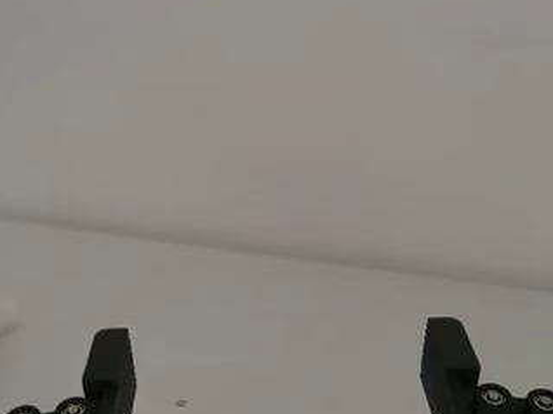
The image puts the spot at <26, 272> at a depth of 450 millimetres.
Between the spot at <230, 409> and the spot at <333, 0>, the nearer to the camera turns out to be the spot at <230, 409>.
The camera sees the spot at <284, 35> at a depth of 420 millimetres.
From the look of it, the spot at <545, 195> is 433 millimetres from the camera.
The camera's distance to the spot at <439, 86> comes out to 415 millimetres.
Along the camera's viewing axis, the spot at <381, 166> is 447 millimetres out.
